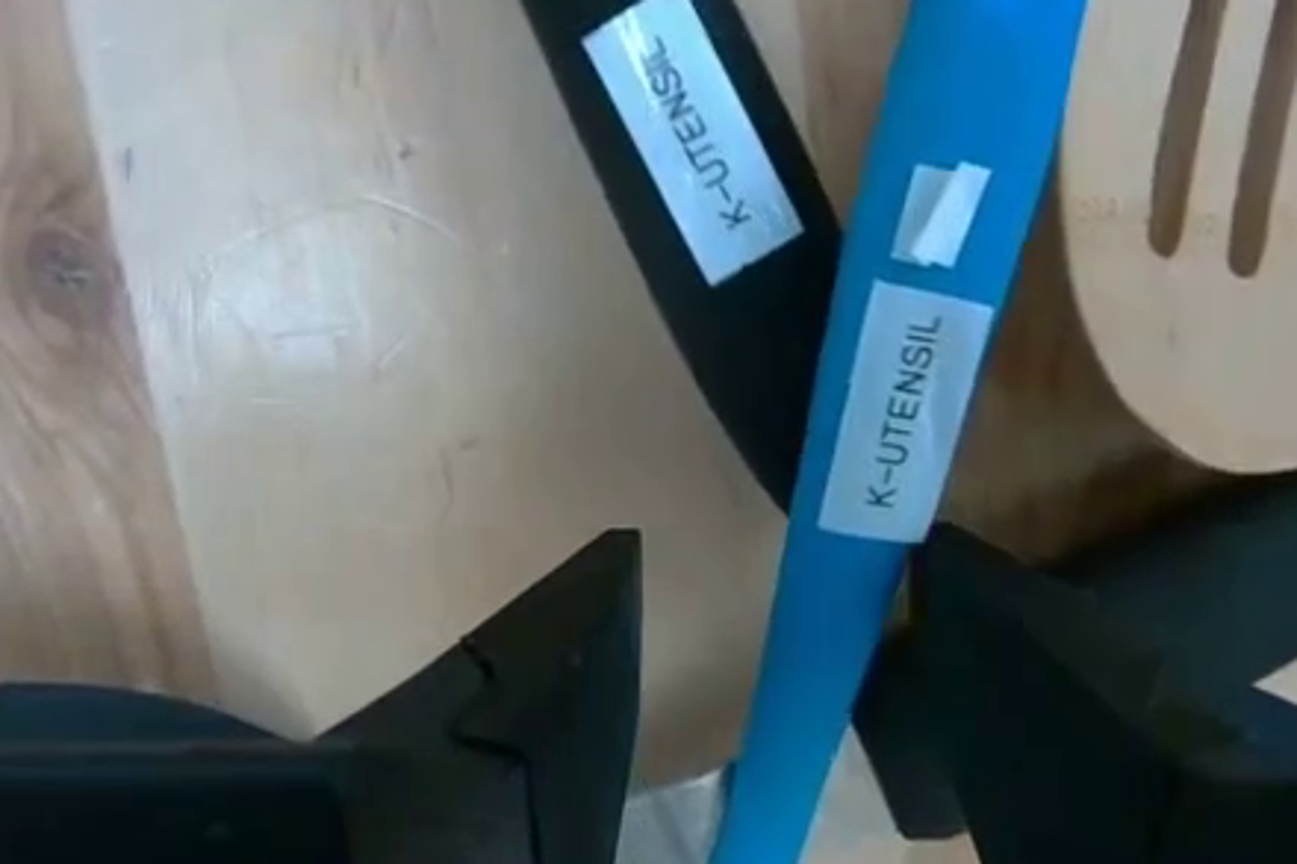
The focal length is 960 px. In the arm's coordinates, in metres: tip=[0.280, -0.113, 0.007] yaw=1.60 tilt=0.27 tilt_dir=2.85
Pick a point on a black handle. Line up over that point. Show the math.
Black handle: at (691, 145)
Spot straight below the gripper: (787, 570)
Gap right in the picture ≈ -0.012 m
Gap up in the picture ≈ 0.047 m
Picture right, in the arm's axes = (cos(yaw), sin(yaw)) = (cos(1.60), sin(1.60)) = (-0.029, 1.000)
Picture up, in the arm's axes = (-sin(yaw), cos(yaw)) = (-1.000, -0.029)
Move = gap right * picture right + gap up * picture up = -0.012 * (-0.029, 1.000) + 0.047 * (-1.000, -0.029) = (-0.047, -0.013) m
Target = tip + move = (0.280, -0.113) + (-0.047, -0.013) = (0.233, -0.126) m
Length of the move = sqrt((-0.047)^2 + (-0.013)^2) = 0.049 m
Lined up before the move (within 0.02 m)? 0.049 >= 0.02, so no
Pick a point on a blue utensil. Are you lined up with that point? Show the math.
Blue utensil: at (897, 370)
Spot straight below the gripper: (787, 570)
Gap right in the picture ≈ 0.008 m
Gap up in the picture ≈ 0.024 m
Picture right, in the arm's axes = (cos(yaw), sin(yaw)) = (cos(1.60), sin(1.60)) = (-0.029, 1.000)
Picture up, in the arm's axes = (-sin(yaw), cos(yaw)) = (-1.000, -0.029)
Move = gap right * picture right + gap up * picture up = 0.008 * (-0.029, 1.000) + 0.024 * (-1.000, -0.029) = (-0.024, 0.007) m
Target = tip + move = (0.280, -0.113) + (-0.024, 0.007) = (0.256, -0.106) m
Length of the move = sqrt((-0.024)^2 + 0.007^2) = 0.025 m
Lined up (within 0.02 m)? 0.025 >= 0.02, so no
